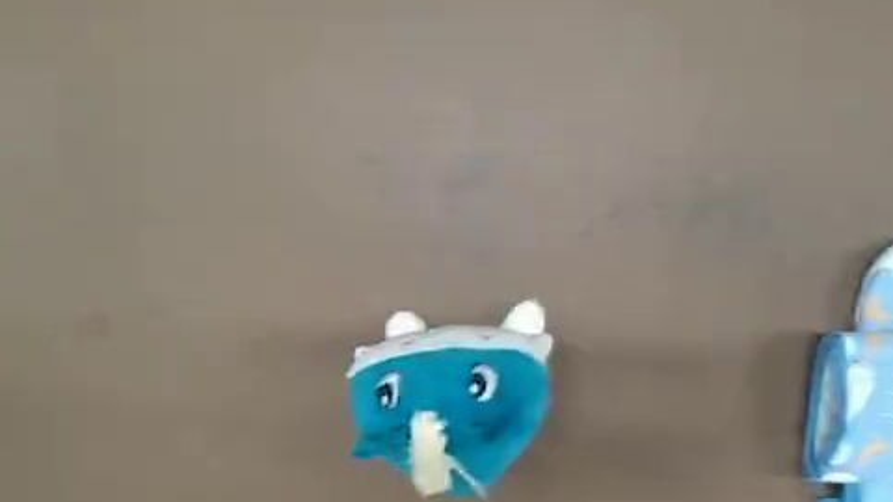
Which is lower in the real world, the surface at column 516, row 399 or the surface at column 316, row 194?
The surface at column 316, row 194
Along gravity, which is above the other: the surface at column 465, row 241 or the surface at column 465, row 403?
The surface at column 465, row 403
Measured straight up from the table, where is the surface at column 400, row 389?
17.0 centimetres
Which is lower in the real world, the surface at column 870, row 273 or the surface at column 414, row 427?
The surface at column 870, row 273
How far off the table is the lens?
61.9 centimetres
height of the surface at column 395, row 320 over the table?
1.5 centimetres
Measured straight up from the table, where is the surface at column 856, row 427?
3.7 centimetres
